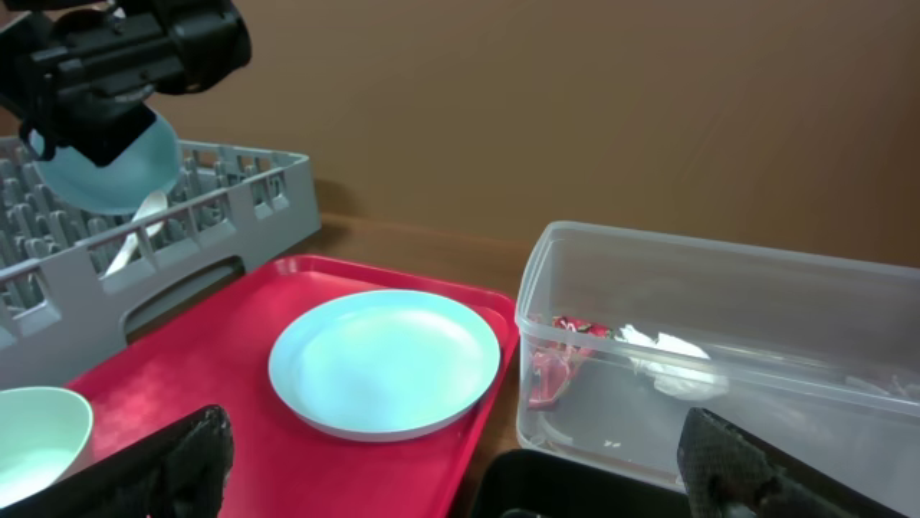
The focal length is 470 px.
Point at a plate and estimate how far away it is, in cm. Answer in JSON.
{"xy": [384, 360], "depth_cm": 39.5}
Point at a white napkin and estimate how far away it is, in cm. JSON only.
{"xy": [692, 386], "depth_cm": 25.6}
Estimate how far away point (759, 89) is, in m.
0.481
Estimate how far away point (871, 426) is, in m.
0.233
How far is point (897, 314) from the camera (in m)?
0.361
